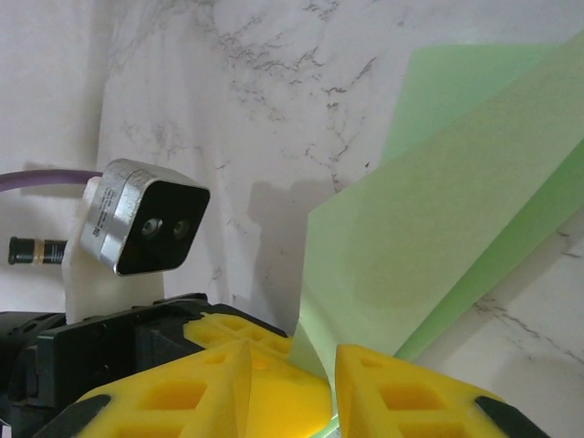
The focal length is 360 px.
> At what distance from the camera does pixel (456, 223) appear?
104 mm
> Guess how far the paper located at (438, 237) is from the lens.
108 mm
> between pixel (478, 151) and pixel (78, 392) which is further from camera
pixel (78, 392)
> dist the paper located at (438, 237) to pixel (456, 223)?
7 mm
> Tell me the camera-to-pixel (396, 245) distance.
117 mm
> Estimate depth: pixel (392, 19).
138 mm
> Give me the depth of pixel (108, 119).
534 mm
